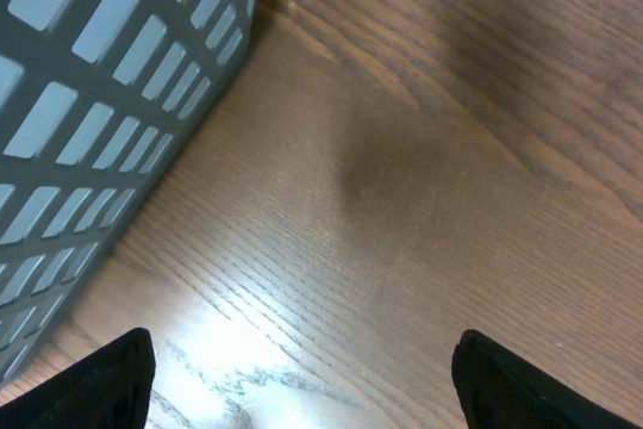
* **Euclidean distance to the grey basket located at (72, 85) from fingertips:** 10.5 cm
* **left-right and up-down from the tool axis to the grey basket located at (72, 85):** left by 7.0 cm; up by 5.6 cm
